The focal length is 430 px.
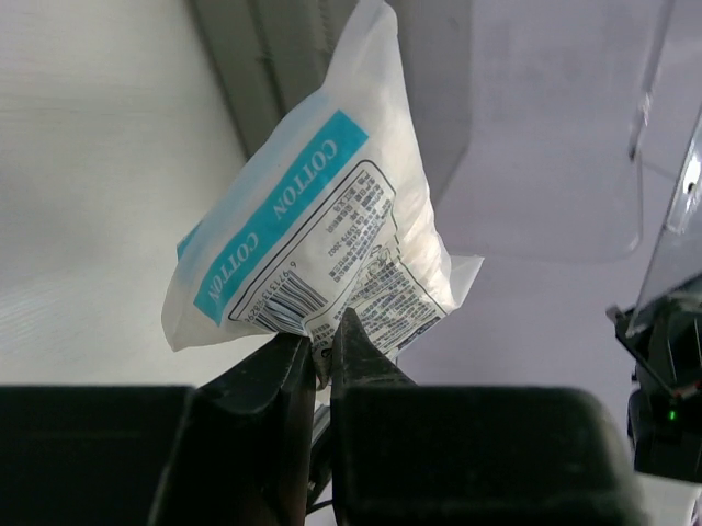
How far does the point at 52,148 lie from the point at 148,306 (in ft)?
0.40

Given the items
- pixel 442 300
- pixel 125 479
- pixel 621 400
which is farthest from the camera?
pixel 621 400

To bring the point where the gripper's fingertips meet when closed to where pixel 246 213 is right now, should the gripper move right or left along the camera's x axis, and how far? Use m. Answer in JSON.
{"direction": "left", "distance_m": 0.021}

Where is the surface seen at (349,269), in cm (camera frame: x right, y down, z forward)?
(0.2, 0.0, 11.8)

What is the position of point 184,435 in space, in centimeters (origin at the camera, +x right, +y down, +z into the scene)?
(-1.4, 1.5, 3.7)

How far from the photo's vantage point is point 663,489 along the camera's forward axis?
0.42 m

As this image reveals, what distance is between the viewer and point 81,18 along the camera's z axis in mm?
246

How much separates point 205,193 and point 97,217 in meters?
0.10

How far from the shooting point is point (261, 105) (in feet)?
1.10

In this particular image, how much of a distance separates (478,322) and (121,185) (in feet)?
2.21

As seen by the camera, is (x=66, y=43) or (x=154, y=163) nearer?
(x=66, y=43)

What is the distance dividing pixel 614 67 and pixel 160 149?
38.4 cm

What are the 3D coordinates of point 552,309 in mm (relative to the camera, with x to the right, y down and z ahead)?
(360, 73, 735)

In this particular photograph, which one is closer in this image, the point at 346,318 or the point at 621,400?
the point at 346,318

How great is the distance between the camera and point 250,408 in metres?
0.06

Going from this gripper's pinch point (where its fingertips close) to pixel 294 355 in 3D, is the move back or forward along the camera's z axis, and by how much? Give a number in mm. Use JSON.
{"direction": "back", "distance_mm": 53}

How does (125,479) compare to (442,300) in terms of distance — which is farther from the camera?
(442,300)

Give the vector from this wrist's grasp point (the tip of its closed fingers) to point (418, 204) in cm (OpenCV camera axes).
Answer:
(2.9, -3.6, -1.6)

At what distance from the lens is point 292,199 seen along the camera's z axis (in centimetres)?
11.3

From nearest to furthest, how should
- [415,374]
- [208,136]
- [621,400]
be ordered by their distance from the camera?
[208,136] → [621,400] → [415,374]

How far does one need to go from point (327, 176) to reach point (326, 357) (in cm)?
5.2

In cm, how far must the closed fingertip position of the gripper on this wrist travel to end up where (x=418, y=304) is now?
3.4

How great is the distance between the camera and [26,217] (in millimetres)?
231

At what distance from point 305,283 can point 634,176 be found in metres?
0.42

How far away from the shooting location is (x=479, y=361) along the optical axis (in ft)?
2.71

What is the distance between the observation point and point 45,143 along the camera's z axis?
9.26 inches

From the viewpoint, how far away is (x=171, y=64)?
1.006 feet
